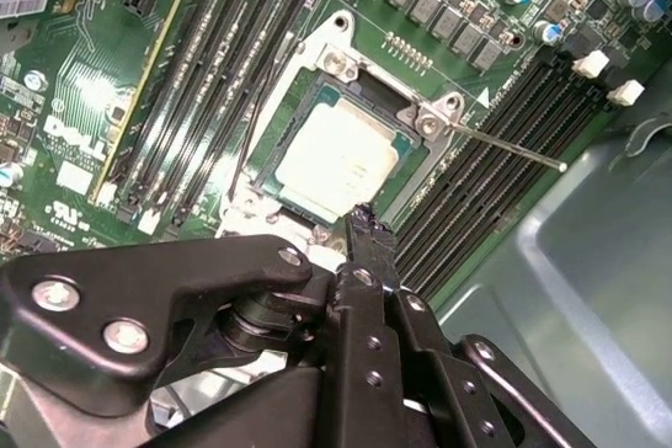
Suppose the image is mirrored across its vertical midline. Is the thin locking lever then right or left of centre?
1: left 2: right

1

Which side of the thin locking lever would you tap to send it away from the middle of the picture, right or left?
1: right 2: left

2

